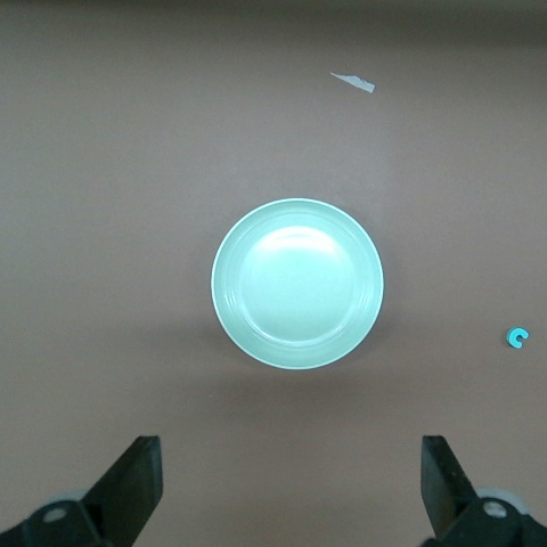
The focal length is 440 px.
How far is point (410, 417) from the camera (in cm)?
55.2
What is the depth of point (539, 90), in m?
0.54
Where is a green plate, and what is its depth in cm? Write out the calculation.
Position in the image: (298, 283)
Endpoints: (211, 284), (383, 284)
Span in the image = 383 − 211 = 172 px
Physical span ≈ 19.8 cm
Distance = focal length × physical span / span in the image = 440 × 19.8 / 172 = 50.7 cm
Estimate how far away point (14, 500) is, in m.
0.53
